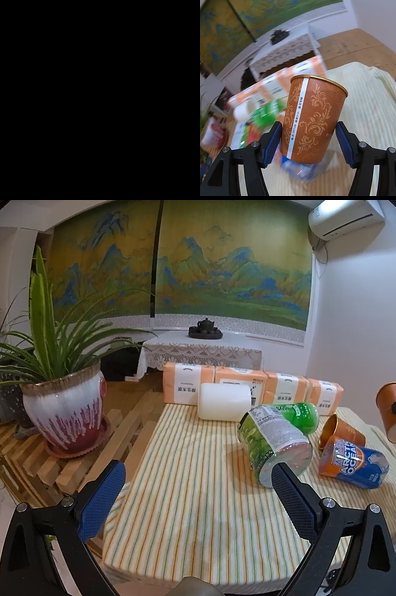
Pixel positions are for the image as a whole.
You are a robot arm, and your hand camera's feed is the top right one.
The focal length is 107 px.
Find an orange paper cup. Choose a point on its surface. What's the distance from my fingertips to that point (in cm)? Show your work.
Where the fingertips would meet: at (309, 124), depth ≈ 12.9 cm
Orange paper cup: at (313, 119), depth ≈ 9.3 cm
Ahead = object depth - fingertip depth = 9.3 - 12.9 = -3.6 cm
Right of the fingertips ≈ 0.3 cm
Down from the fingertips ≈ -1.5 cm
Straight-line distance = √(ahead² + right² + down²) = √((-3.6)² + 0.3² + (-1.5)²) = 3.9 cm
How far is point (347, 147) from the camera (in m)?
0.075
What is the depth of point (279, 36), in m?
1.030
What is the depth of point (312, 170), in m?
0.140
